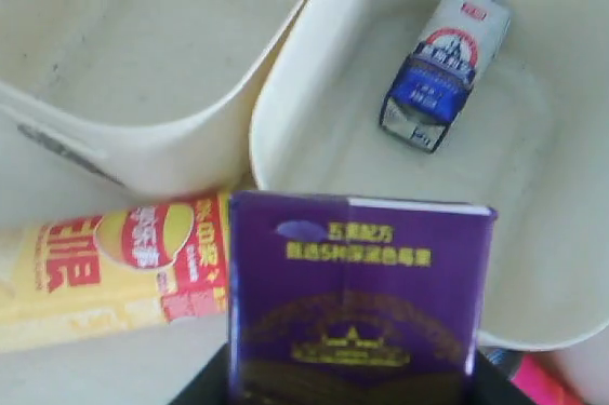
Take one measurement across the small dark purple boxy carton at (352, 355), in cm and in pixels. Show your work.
Actual span: about 4.2 cm
Edge pixels: (231, 354), (474, 358)
Span in pixels = sqrt((474 - 231)^2 + (358 - 354)^2) = 243 px
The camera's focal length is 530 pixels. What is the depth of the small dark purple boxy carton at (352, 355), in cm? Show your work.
Depth = focal length * actual span / span in pixels = 530 * 4.2 / 243 = 9.2 cm
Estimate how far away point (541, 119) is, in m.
0.400
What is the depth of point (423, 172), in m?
0.377
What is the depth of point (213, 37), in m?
0.389
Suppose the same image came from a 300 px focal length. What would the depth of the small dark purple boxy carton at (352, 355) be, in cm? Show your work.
Depth = focal length * actual span / span in pixels = 300 * 4.2 / 243 = 5.2 cm
